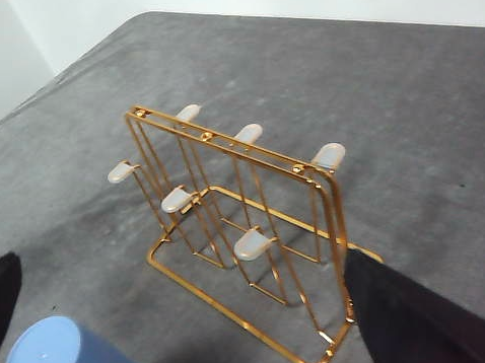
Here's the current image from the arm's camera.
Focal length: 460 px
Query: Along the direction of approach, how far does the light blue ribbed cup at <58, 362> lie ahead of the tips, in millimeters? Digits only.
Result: 127
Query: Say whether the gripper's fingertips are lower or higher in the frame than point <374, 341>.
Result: higher
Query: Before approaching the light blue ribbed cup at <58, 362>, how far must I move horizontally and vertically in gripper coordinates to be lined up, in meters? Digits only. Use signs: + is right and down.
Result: [-0.082, 0.163]
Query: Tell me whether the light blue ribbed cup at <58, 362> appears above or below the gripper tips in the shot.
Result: below
